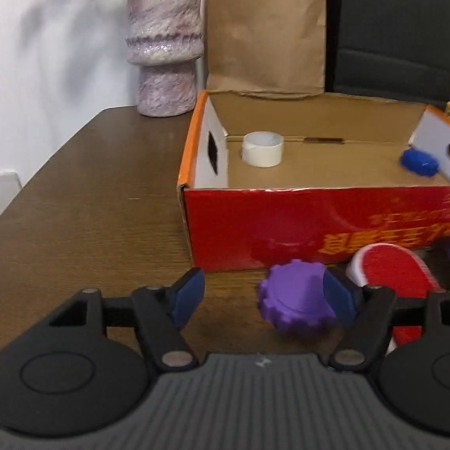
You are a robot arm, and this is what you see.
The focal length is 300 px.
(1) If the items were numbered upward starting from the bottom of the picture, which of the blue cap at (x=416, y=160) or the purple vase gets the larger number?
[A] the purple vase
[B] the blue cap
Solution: [A] the purple vase
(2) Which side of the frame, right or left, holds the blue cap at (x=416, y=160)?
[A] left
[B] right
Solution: [B] right
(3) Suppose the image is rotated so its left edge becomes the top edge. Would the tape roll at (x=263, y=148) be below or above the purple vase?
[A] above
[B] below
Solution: [B] below
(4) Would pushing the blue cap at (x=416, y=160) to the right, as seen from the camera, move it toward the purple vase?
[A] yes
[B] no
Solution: [B] no
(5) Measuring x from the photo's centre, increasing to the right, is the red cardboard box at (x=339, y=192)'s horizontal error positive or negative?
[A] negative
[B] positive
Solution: [B] positive
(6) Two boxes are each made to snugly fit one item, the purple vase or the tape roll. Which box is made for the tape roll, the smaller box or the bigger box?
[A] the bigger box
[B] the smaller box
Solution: [B] the smaller box
